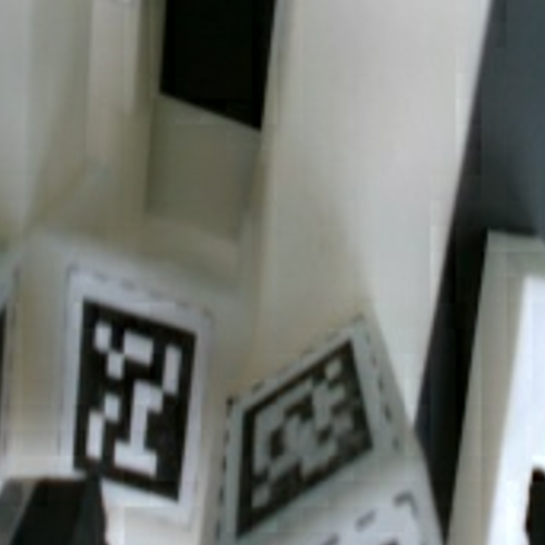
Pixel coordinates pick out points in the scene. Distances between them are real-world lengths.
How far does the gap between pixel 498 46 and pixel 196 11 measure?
0.109m

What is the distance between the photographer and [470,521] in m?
0.197

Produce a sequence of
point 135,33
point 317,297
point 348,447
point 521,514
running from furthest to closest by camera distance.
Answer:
point 521,514
point 135,33
point 317,297
point 348,447

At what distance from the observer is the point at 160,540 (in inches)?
3.95

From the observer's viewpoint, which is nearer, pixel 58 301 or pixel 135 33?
pixel 58 301

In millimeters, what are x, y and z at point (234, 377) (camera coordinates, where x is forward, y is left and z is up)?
(94, 7, -11)

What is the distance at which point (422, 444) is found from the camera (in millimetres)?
209

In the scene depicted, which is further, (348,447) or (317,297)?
(317,297)

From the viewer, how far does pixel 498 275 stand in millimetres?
185

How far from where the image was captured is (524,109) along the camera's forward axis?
18.4 centimetres

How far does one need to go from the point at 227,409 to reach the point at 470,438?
142 millimetres

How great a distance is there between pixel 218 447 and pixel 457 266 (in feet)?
0.450

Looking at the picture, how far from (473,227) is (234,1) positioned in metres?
0.102

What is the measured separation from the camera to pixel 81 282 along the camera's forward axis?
3.55 inches

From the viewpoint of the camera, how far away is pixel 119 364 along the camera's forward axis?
0.093m

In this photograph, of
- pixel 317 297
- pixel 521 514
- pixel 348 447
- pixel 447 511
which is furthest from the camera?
pixel 447 511

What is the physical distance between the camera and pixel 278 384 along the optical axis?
8.8 cm

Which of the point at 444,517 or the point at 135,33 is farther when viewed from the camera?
the point at 444,517

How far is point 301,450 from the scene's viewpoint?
7.4 centimetres

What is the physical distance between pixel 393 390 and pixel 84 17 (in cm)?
7.6

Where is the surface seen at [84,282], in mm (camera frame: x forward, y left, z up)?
(90, 33, -1)

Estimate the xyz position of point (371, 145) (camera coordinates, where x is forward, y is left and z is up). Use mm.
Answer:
(85, -17, 12)

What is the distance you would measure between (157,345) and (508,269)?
135 mm
